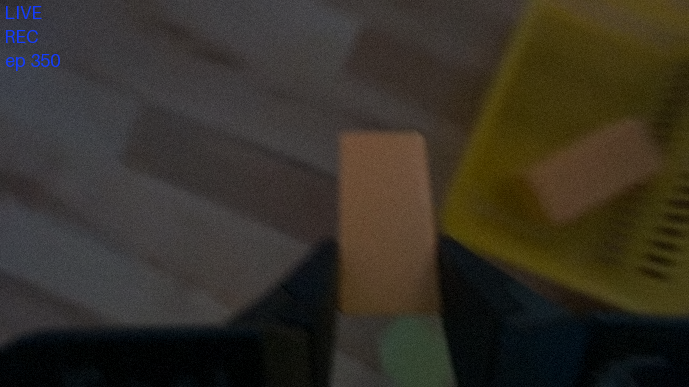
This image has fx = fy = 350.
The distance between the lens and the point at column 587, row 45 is 0.200 meters.
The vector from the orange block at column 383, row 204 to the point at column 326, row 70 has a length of 0.135 meters.
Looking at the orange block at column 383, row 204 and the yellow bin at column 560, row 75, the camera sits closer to the orange block.
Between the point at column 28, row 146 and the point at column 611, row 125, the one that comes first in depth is the point at column 611, row 125.
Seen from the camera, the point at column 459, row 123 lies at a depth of 0.207 meters.
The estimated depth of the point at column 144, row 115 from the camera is 0.210 meters.
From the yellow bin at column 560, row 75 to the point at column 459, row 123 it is 0.064 meters.
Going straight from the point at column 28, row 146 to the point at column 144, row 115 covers 0.075 meters.
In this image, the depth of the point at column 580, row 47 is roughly 0.200 meters.
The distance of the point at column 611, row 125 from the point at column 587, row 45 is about 0.055 meters.
